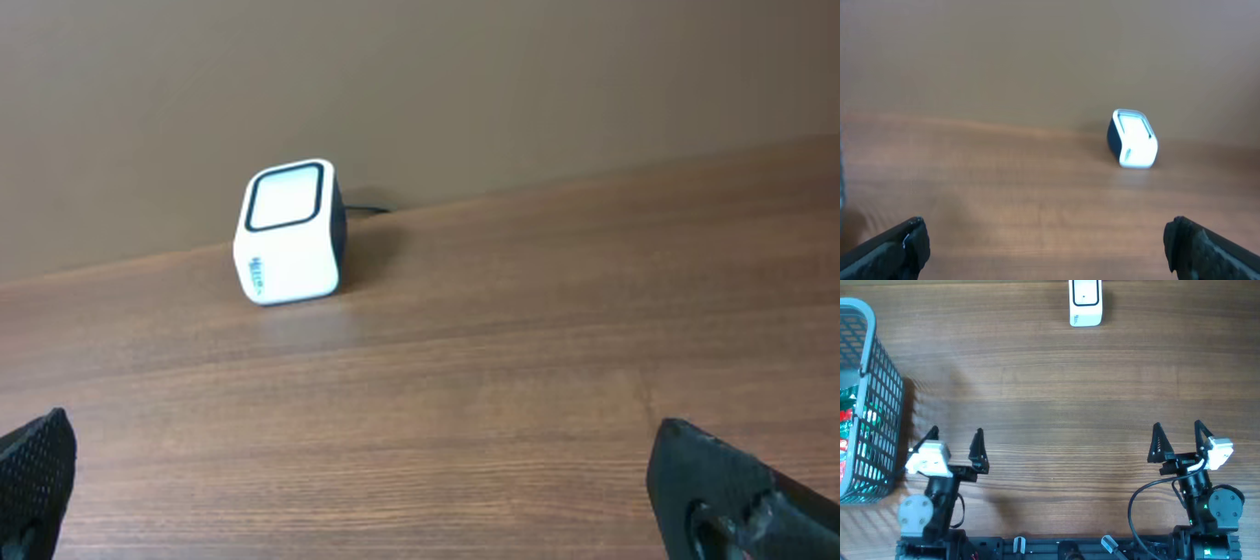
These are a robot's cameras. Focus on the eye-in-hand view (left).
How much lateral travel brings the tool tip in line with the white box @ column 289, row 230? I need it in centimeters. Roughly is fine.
It's 6 cm to the left.
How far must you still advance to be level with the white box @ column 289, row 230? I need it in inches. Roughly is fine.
Something like 15 in.
